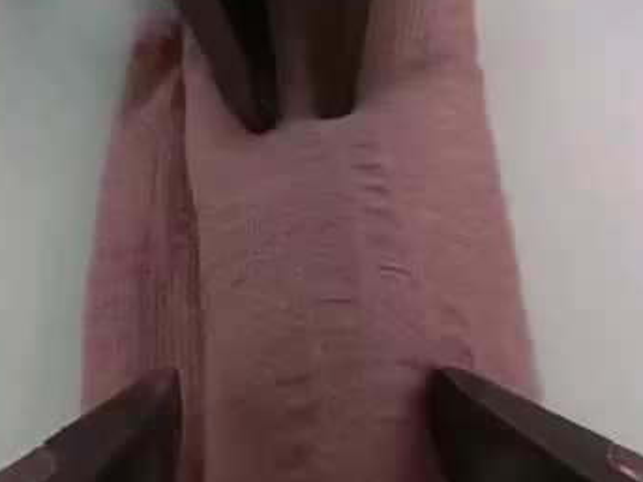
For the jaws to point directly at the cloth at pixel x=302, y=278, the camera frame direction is up.
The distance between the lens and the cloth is 0.119 m.
